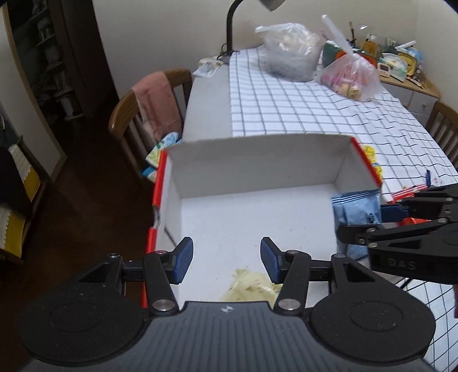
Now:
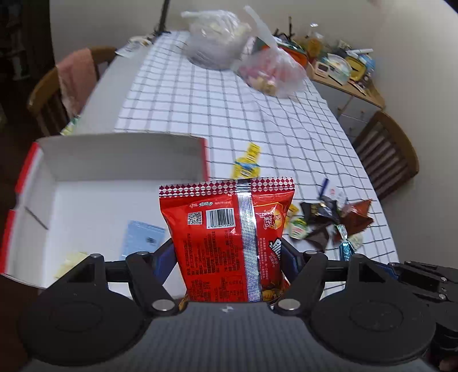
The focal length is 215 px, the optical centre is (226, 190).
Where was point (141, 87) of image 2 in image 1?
[240, 102]
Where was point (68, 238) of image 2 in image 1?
[212, 260]
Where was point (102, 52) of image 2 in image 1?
[174, 75]
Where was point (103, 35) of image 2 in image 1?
[166, 61]
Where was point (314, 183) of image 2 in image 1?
[420, 175]
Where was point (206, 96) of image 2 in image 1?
[305, 105]
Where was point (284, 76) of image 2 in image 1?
[365, 80]
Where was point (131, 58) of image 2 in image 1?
[211, 78]
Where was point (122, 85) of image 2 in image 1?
[219, 102]
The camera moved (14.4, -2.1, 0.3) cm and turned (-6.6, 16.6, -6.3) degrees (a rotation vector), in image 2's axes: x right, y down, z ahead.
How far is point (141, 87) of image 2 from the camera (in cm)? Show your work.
Same point in image 1: (240, 102)
Lens distortion: too large to triangulate
Depth by eye ≈ 49.9 cm
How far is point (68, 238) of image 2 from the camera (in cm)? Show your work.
Same point in image 1: (212, 260)
Lens distortion: too large to triangulate
Depth by eye ≈ 26.7 cm
